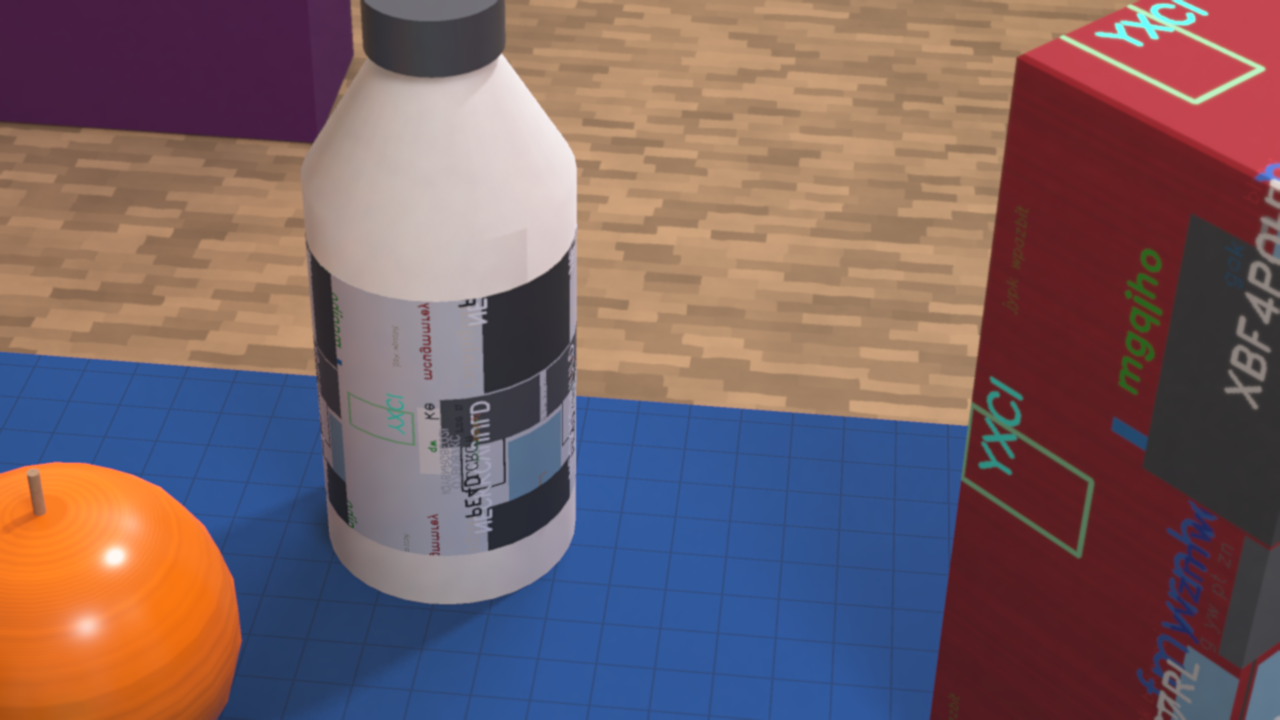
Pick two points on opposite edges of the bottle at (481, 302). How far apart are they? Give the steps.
Real size ≈ 5.8 cm
Opposite edges: (310, 302), (576, 302)
Size in the image = 576 - 310 = 266 px
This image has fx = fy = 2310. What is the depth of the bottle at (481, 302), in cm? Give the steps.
Distance from the camera = focal length * real size / size in the image = 2310 * 5.8 / 266 = 50.4 cm
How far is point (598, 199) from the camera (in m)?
1.902
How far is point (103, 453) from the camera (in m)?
0.582
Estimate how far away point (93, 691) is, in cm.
44.7
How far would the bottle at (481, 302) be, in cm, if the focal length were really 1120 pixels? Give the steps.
Distance from the camera = focal length * real size / size in the image = 1120 * 5.8 / 266 = 24.4 cm
